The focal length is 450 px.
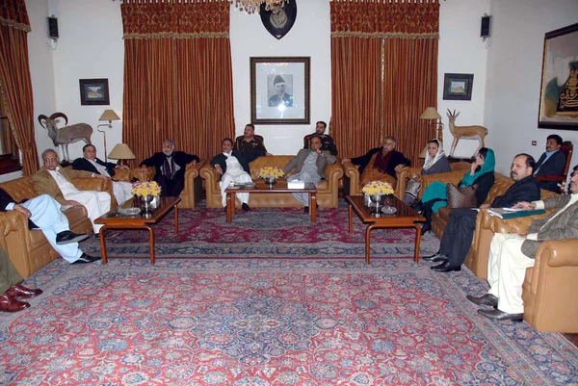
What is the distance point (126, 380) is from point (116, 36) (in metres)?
7.90

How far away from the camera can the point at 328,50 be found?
911cm

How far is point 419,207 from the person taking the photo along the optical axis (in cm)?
648

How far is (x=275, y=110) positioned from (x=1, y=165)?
16.4ft

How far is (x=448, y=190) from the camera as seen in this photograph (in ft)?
18.3

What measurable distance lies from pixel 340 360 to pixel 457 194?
307 cm

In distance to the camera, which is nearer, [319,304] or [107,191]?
[319,304]

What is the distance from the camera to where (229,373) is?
10.2ft

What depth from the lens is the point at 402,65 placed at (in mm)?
9070

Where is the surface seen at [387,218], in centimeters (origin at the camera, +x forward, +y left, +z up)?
(511, -112, -28)

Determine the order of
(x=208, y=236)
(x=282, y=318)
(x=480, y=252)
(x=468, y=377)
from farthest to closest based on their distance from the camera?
(x=208, y=236)
(x=480, y=252)
(x=282, y=318)
(x=468, y=377)

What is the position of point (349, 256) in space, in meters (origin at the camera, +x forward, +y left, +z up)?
(5.41, -0.72, -0.76)

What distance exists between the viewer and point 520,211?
4426 mm

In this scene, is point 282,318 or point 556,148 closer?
point 282,318

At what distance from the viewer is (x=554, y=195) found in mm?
4617

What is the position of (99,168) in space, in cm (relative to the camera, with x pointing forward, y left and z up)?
(737, 309, 39)

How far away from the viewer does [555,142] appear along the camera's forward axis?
20.7ft

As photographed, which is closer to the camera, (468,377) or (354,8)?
(468,377)

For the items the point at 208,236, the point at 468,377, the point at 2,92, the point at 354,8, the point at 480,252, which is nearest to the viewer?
the point at 468,377

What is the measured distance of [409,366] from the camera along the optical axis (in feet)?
10.4

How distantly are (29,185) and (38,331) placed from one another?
2.87 metres

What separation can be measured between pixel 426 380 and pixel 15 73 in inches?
315

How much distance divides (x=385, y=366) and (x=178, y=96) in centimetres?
744
